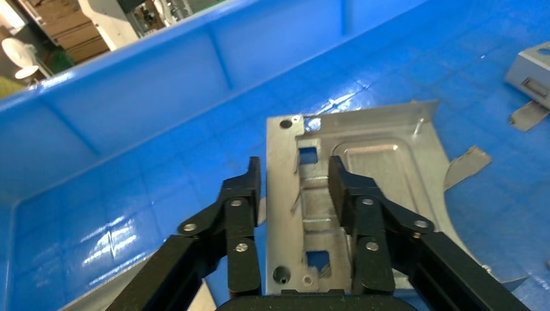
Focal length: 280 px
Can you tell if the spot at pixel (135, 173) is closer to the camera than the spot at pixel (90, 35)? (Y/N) Y.
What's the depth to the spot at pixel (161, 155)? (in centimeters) 29
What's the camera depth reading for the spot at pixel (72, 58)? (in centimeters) 221
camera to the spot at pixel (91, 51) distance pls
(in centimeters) 221
